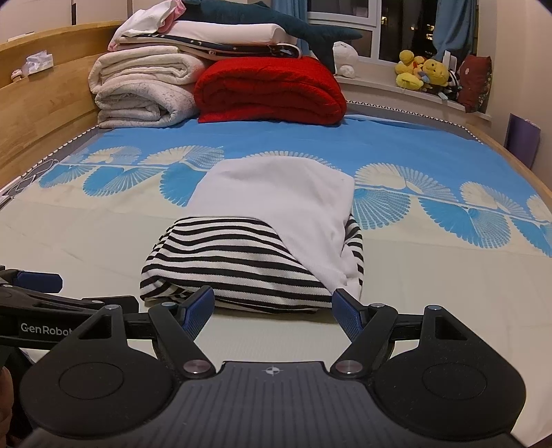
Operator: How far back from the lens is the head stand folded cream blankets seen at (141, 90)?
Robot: 86.8 centimetres
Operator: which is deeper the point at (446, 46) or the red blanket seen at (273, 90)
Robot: the point at (446, 46)
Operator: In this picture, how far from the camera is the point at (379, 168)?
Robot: 64.8 centimetres
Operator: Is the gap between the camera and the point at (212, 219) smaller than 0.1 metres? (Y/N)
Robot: N
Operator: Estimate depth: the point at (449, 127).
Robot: 109.0 centimetres
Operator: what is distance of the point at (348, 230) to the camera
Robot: 36.2 centimetres
